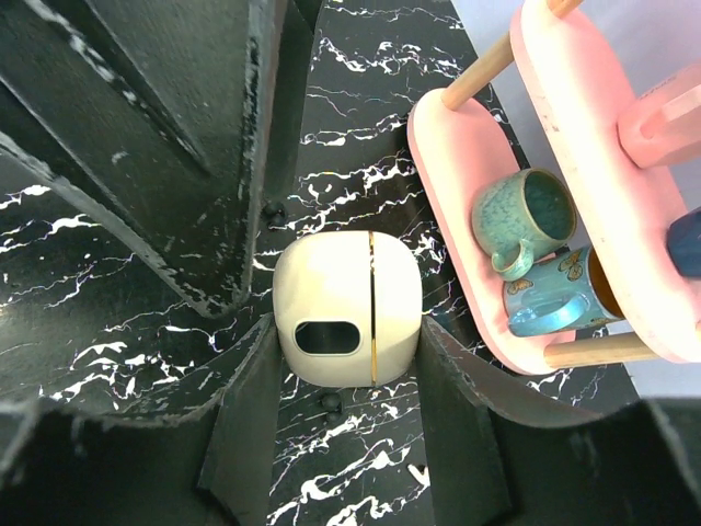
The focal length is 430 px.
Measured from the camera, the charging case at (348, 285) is twelve centimetres away.
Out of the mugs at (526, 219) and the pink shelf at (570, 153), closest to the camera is the pink shelf.
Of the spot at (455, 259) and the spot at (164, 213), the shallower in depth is the spot at (164, 213).
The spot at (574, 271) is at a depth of forty-four centimetres.
